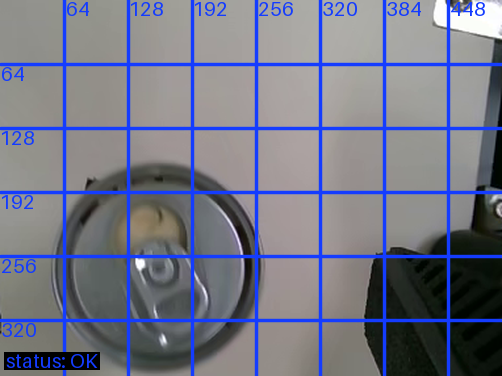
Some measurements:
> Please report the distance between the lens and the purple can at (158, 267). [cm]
About 12.9 centimetres
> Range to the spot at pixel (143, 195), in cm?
About 13.1 centimetres
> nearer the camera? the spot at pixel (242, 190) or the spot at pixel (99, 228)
The spot at pixel (99, 228)
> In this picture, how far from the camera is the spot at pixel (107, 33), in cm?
About 28.7 centimetres
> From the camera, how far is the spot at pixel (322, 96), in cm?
About 30.3 centimetres
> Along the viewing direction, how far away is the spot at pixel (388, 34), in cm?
About 31.4 centimetres
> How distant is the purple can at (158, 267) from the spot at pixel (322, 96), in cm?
About 19.9 centimetres
